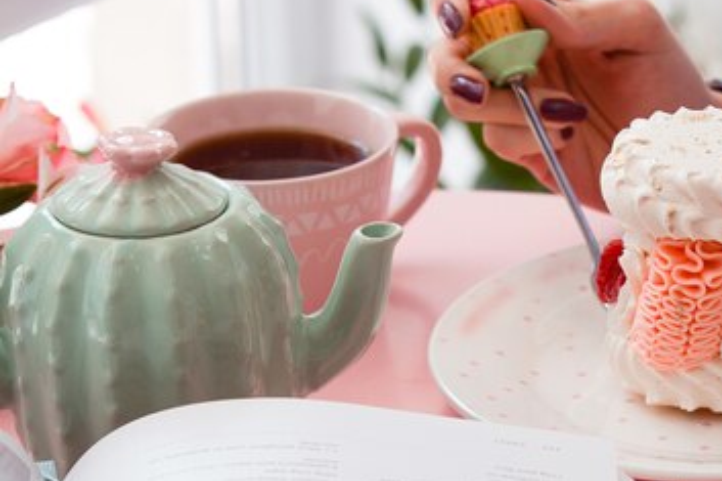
i need the depth for the pink frosted cake at x=716, y=260
(in inches) Say it as you would aloud.
Thirty-nine inches
Which of the two, the pink teacup or the surface at x=117, y=222, is further from the camera?
The pink teacup
How far are the pink teacup at x=309, y=164 and the pink frosted cake at x=716, y=260 from each other (inches)? Say it as you would aloud.
Eight inches
Depth reading at the surface at x=639, y=394 (inches)? Say it as you would aloud.
Forty-one inches
i need the depth for the surface at x=111, y=275
(in inches) Say it as you would aloud.
Thirty-seven inches
Could you check if the surface at x=5, y=322 is closer to the camera than 25 inches? Reply YES or NO.
NO
